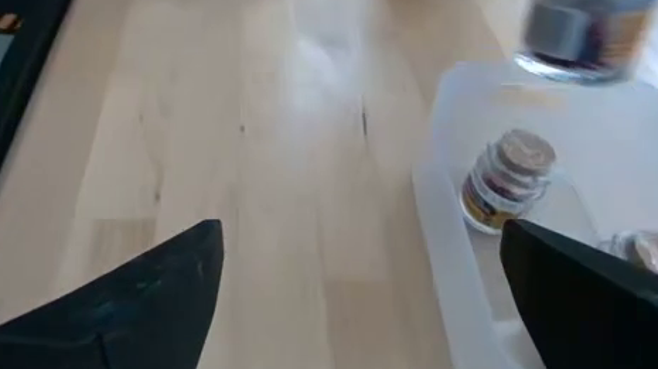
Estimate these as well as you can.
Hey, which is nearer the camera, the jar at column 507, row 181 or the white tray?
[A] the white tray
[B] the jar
B
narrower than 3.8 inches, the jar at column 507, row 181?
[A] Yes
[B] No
A
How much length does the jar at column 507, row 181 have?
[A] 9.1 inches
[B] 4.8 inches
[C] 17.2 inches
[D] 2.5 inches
D
